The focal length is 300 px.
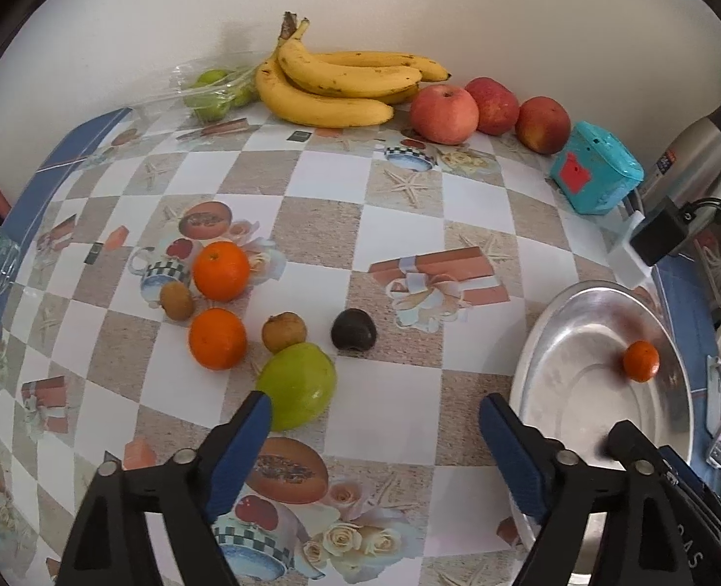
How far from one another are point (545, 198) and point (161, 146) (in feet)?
1.454

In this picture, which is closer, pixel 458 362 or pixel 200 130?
pixel 458 362

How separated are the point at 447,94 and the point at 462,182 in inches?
4.00

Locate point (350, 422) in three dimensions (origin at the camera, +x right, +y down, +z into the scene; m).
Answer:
(-0.006, 0.075, 0.164)

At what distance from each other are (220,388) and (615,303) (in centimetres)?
30.4

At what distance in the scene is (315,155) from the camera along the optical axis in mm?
262

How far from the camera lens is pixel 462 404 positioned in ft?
0.560

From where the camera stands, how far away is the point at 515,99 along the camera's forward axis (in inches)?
10.83

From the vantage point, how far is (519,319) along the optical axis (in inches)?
7.82

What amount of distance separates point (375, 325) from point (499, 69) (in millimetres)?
388

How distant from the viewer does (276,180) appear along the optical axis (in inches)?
9.67

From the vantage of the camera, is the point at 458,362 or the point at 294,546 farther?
the point at 458,362

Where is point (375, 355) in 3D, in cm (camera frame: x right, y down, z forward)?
(0.9, 3.9, 18.3)

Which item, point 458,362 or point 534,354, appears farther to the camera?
point 458,362

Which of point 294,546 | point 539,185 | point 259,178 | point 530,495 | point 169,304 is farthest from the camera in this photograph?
point 539,185

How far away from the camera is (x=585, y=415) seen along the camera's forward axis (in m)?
0.166

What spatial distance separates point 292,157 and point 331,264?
0.128 meters

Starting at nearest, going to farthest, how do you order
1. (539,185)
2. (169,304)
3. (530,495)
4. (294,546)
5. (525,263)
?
(530,495) → (294,546) → (169,304) → (525,263) → (539,185)

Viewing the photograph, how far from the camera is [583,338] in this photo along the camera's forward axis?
0.192m

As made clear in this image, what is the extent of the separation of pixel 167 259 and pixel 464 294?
23.3 centimetres

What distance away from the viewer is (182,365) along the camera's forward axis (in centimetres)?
17.2

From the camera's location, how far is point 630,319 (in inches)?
7.28

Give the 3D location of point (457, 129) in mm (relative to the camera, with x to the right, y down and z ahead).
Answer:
(94, -164, 258)
